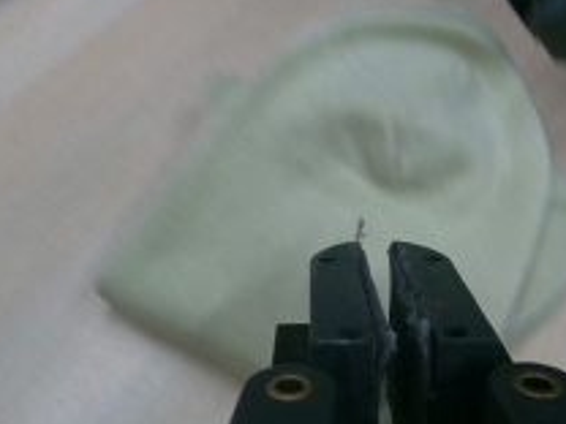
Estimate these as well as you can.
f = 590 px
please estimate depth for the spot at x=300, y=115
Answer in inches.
Looks like 5.2 in.
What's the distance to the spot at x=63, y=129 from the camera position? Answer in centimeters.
Depth: 15.6 cm.
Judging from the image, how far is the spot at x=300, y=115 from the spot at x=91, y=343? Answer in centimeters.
roughly 6.8 cm
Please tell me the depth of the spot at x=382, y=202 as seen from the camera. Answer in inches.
About 5.0 in from the camera.
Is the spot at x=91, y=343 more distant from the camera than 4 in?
Yes
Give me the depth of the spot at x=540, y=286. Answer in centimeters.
Close to 13.8 cm.
